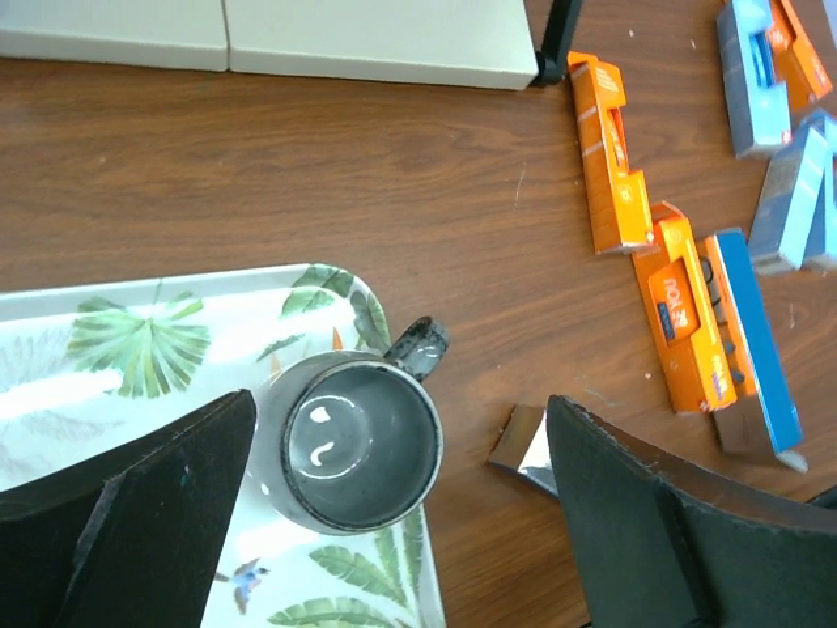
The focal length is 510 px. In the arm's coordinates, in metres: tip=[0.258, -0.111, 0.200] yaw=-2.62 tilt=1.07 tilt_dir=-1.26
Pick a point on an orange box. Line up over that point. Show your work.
Orange box: at (617, 196)
Where the gripper would land: (306, 409)
Error right in the picture ≈ 0.234 m
Error up in the picture ≈ 0.169 m
Picture right, in the arm's axes = (cos(yaw), sin(yaw)) = (cos(-2.62), sin(-2.62)) = (-0.867, -0.498)
Picture up, in the arm's axes = (-sin(yaw), cos(yaw)) = (0.498, -0.867)
Move = error right · picture right + error up · picture up = 0.234 · (-0.867, -0.498) + 0.169 · (0.498, -0.867) = (-0.119, -0.263) m
New position = tip + move = (0.258, -0.111) + (-0.119, -0.263) = (0.139, -0.374) m
Distance to move = √((-0.119)² + (-0.263)²) = 0.289 m
Already lined up (within 0.02 m)? 0.289 ≥ 0.02, so no
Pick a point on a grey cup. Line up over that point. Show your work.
Grey cup: at (347, 441)
Where the gripper would land: (306, 409)
Error right in the picture ≈ 0.026 m
Error up in the picture ≈ -0.019 m
Picture right, in the arm's axes = (cos(yaw), sin(yaw)) = (cos(-2.62), sin(-2.62)) = (-0.867, -0.498)
Picture up, in the arm's axes = (-sin(yaw), cos(yaw)) = (0.498, -0.867)
Move = error right · picture right + error up · picture up = 0.026 · (-0.867, -0.498) + (-0.019) · (0.498, -0.867) = (-0.032, 0.004) m
New position = tip + move = (0.258, -0.111) + (-0.032, 0.004) = (0.226, -0.107) m
Distance to move = √((-0.032)² + 0.004²) = 0.032 m
Already lined up (within 0.02 m)? 0.032 ≥ 0.02, so no
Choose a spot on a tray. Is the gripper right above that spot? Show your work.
Tray: at (137, 352)
Where the gripper would land: (306, 409)
Error right in the picture ≈ -0.095 m
Error up in the picture ≈ 0.030 m
Picture right, in the arm's axes = (cos(yaw), sin(yaw)) = (cos(-2.62), sin(-2.62)) = (-0.867, -0.498)
Picture up, in the arm's axes = (-sin(yaw), cos(yaw)) = (0.498, -0.867)
Move = error right · picture right + error up · picture up = -0.095 · (-0.867, -0.498) + 0.030 · (0.498, -0.867) = (0.097, 0.021) m
New position = tip + move = (0.258, -0.111) + (0.097, 0.021) = (0.355, -0.090) m
Distance to move = √(0.097² + 0.021²) = 0.099 m
Lined up (within 0.02 m)? 0.099 ≥ 0.02, so no
